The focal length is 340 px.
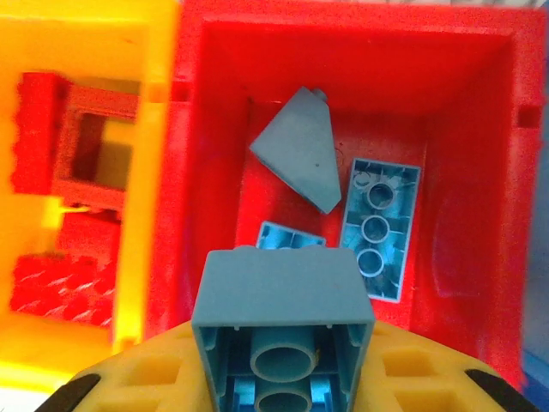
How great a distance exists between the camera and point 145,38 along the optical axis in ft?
0.409

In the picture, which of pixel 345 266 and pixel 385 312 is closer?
pixel 345 266

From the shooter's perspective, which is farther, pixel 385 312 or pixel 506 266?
pixel 385 312

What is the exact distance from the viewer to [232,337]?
0.074 m

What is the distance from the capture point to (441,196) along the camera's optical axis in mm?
145

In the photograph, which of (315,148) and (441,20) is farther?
(315,148)

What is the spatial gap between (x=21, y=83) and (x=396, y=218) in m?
0.201

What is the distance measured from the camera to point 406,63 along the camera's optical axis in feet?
0.403

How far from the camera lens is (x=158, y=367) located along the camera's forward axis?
2.59 inches

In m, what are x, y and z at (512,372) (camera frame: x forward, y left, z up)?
(0.099, -0.070, -0.050)

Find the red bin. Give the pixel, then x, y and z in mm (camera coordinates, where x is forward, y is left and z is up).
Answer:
[467, 154], at (125, -72, 19)

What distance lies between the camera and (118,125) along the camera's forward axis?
191mm

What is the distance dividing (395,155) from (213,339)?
0.144m

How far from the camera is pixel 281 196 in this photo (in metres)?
0.184

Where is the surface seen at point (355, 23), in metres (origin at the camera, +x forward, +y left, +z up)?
(0.108, -0.026, 0.059)

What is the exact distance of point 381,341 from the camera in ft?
0.239

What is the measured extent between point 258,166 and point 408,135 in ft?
0.267

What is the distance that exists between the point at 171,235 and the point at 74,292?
10.3cm
